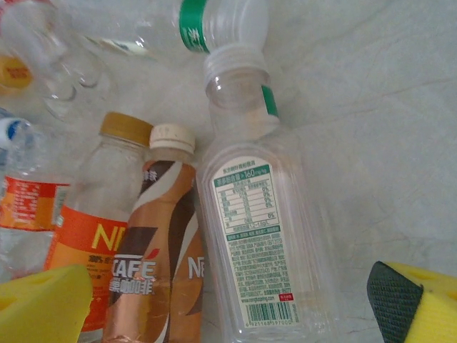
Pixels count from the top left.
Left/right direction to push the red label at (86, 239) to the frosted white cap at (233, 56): right.
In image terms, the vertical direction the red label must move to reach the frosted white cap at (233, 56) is up.
